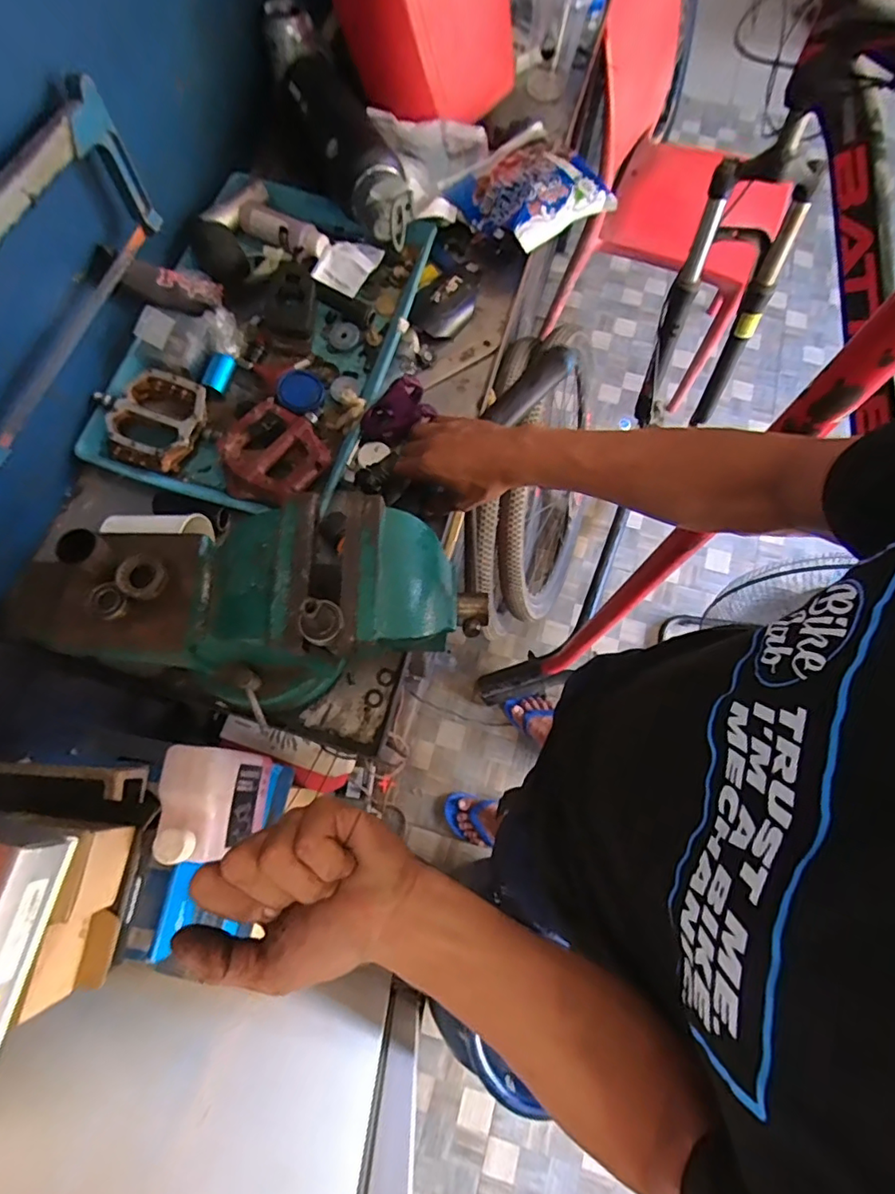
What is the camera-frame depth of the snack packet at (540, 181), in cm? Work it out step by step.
Edge pixels: (482, 233), (582, 160)
Real size parallel to the image plane ≈ 16.4 cm
Apparent size = √((582 − 482)² + (233 − 160)²) = 124 px
Focal length ≈ 550 px
Distance from the camera = focal length × real size / apparent size = 550 × 16.4 / 124 = 72.7 cm
